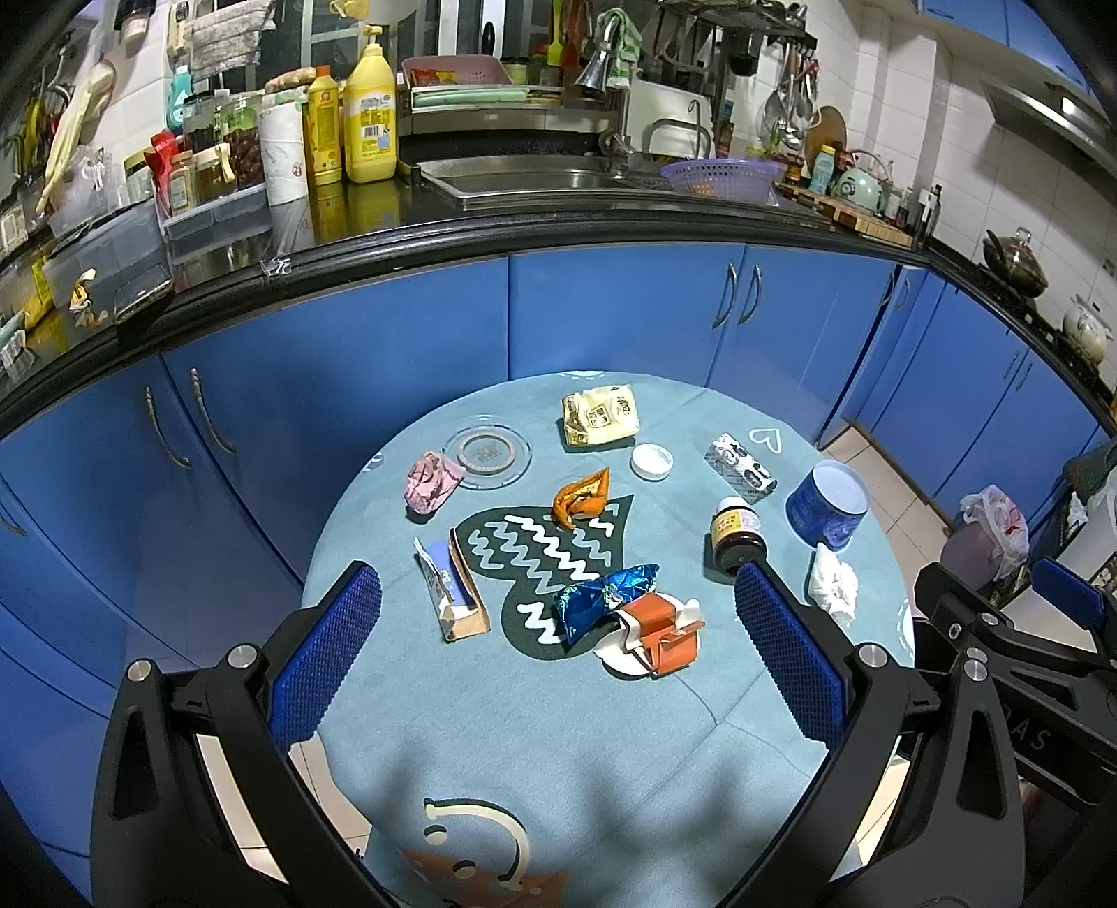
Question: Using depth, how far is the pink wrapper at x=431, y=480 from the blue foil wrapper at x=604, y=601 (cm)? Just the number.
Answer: 17.4

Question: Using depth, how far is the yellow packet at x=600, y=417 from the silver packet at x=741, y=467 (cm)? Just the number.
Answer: 14.8

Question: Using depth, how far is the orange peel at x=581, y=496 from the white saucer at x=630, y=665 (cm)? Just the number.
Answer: 15.3

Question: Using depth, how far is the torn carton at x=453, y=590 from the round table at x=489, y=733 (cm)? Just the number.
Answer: 11.1

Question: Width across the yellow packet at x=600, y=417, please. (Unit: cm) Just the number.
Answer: 7.4

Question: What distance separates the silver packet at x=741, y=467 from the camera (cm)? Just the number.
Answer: 39.0

